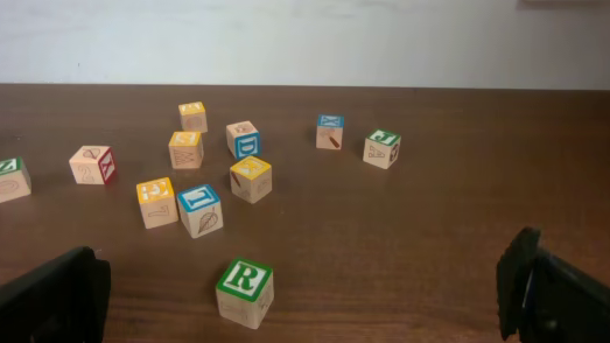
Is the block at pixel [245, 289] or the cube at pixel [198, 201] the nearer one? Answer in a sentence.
From the camera's viewpoint, the closer of the block at pixel [245, 289] and the cube at pixel [198, 201] is the block.
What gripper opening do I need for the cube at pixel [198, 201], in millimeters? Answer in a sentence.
Width-wise, the cube at pixel [198, 201] comes in at 35 mm.
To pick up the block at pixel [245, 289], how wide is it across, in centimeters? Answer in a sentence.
The block at pixel [245, 289] measures 4.1 cm across.
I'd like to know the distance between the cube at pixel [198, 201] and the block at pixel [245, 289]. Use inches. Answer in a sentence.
The segment joining the cube at pixel [198, 201] and the block at pixel [245, 289] has a length of 4.0 in.
